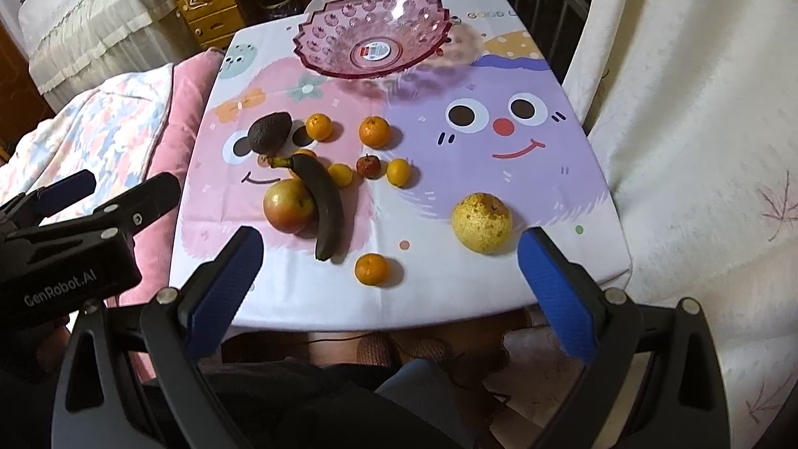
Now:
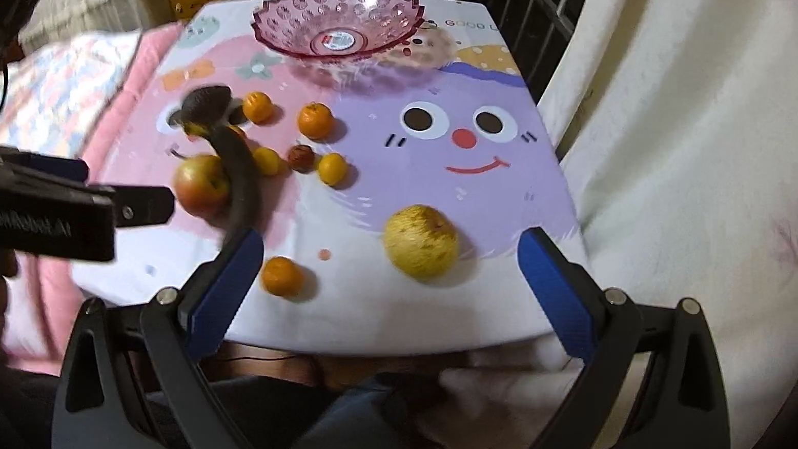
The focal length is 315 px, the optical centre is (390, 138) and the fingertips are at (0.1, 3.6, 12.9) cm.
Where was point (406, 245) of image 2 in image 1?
[472, 228]
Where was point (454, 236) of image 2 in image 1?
[508, 215]
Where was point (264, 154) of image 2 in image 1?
[338, 169]
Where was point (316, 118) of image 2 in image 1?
[376, 130]
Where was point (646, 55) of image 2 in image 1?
[647, 49]
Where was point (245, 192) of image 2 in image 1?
[329, 205]
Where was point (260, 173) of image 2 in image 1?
[336, 186]
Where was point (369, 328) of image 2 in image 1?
[449, 300]
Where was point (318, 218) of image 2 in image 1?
[393, 215]
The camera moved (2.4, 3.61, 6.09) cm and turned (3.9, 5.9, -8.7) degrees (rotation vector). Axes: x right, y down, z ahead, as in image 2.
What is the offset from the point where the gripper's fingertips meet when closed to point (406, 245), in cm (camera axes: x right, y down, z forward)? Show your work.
Match in image 1: (472, 228)
Lens distortion: too large to triangulate
Depth: about 25.7 cm
Right of the camera: about 1.3 cm
Down from the camera: about 9.1 cm
Offset = (right, down, depth) - fingertips = (1.3, 9.1, 25.7) - (0.1, 3.6, 12.9) = (1.2, 5.5, 12.8) cm
Is that point where the fingertips would close? no
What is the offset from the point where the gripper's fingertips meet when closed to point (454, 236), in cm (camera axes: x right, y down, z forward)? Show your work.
Match in image 1: (508, 215)
Lens distortion: too large to triangulate
Depth: about 27.0 cm
Right of the camera: about 5.8 cm
Down from the camera: about 8.8 cm
Offset = (right, down, depth) - fingertips = (5.8, 8.8, 27.0) - (0.1, 3.6, 12.9) = (5.7, 5.2, 14.1) cm
Is that point where the fingertips would close? no
